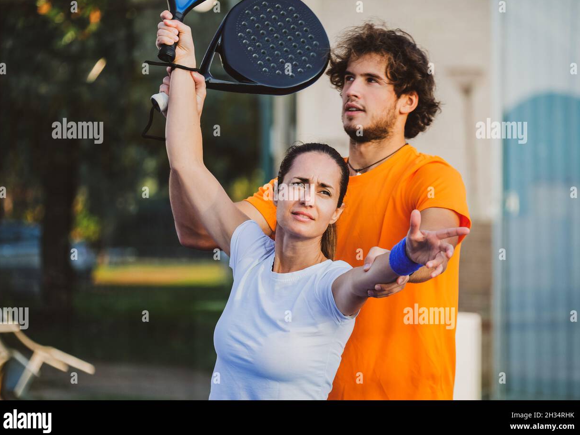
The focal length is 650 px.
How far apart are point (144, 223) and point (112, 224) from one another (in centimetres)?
44

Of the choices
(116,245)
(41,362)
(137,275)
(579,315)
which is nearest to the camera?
(579,315)

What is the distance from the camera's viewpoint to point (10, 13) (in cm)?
374

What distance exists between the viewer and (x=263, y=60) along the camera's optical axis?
57.7 inches

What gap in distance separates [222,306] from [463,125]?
5.90ft

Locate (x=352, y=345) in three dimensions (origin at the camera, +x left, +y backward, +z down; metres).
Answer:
(-0.14, -1.45, 0.29)

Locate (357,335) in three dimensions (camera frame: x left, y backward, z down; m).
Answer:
(-0.15, -1.45, 0.26)

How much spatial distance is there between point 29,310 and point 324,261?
354 cm

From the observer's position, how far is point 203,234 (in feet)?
5.01

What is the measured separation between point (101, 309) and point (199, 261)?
295 centimetres

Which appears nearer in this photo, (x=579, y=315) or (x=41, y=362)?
(x=579, y=315)

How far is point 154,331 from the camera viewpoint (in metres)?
6.49

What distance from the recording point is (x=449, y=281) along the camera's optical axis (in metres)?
1.48

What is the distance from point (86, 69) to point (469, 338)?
3332 millimetres

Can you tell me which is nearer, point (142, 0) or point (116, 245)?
point (142, 0)

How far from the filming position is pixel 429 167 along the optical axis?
140 cm

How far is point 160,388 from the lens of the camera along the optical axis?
4745 millimetres

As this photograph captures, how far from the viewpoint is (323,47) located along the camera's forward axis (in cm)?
149

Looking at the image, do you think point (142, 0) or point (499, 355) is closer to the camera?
point (499, 355)

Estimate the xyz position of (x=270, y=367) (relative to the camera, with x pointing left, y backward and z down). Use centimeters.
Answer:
(4, -132, 31)

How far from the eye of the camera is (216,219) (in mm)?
1466

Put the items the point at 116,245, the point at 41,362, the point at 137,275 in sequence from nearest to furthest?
the point at 41,362 → the point at 116,245 → the point at 137,275

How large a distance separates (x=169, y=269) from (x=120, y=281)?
1.72 m
